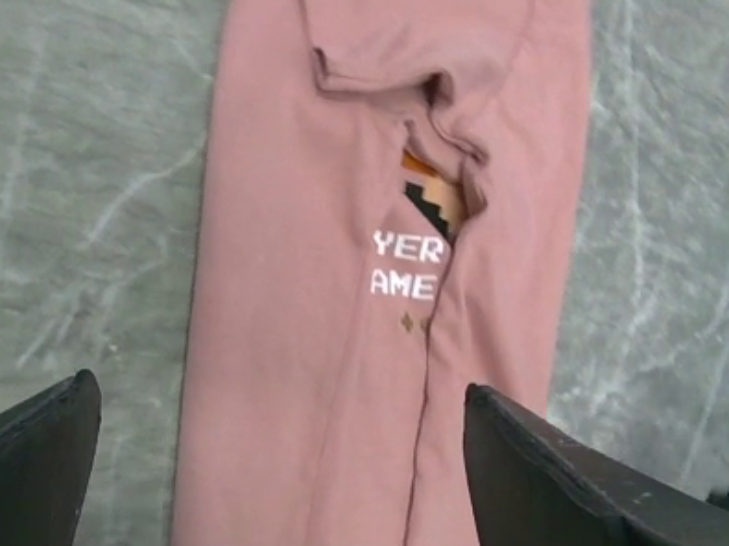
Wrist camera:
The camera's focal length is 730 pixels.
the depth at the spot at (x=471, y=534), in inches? 15.7 in
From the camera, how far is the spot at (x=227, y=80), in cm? 34.3 cm
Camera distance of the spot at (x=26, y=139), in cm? 28.8 cm
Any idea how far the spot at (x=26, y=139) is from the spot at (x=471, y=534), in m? 0.303 m
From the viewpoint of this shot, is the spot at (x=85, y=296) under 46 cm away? yes
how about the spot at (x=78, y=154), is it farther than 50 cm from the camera no
